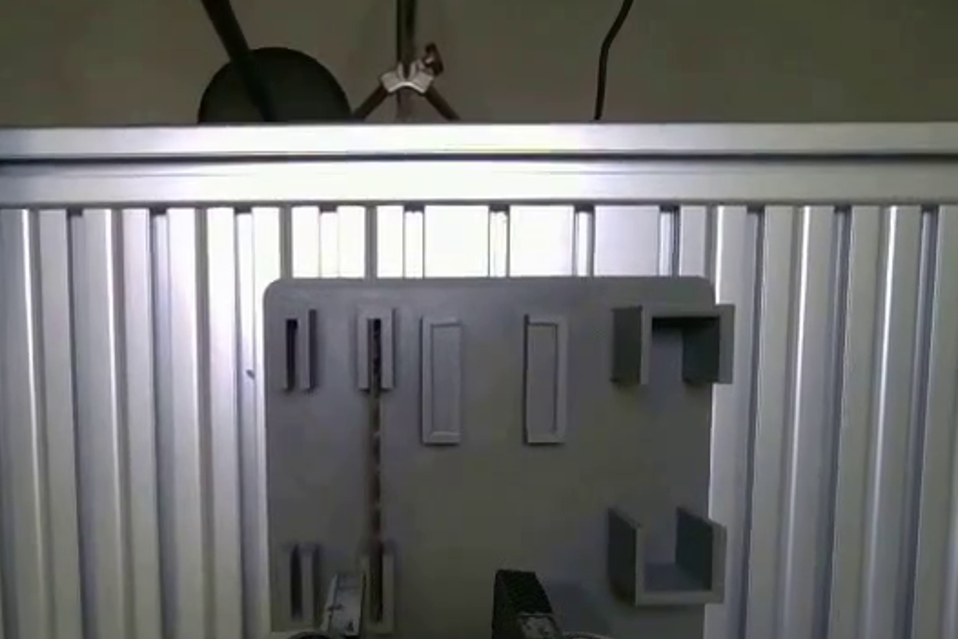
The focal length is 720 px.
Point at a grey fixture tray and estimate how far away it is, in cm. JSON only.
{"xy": [547, 399], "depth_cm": 32.5}
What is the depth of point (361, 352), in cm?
31.5
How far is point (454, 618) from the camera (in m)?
0.342
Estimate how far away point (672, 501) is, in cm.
33.6
